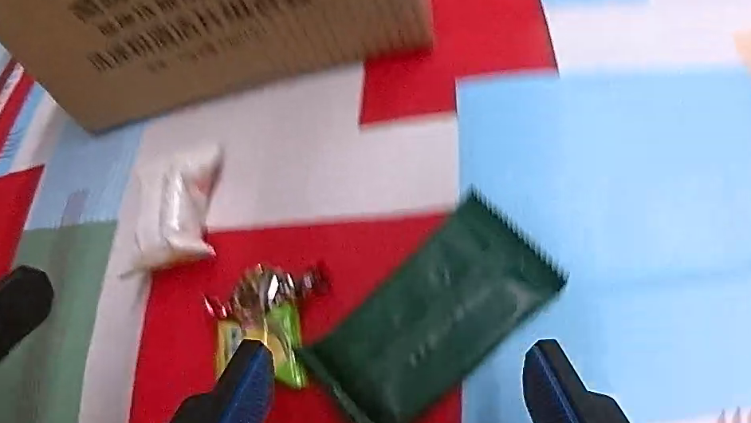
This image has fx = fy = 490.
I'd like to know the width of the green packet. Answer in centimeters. A grasp on the green packet requires a jaw opening of about 4.6 cm.
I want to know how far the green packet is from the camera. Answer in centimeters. The depth of the green packet is 16.3 cm.
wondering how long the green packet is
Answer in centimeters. Lengthwise, the green packet comes in at around 9.1 cm.
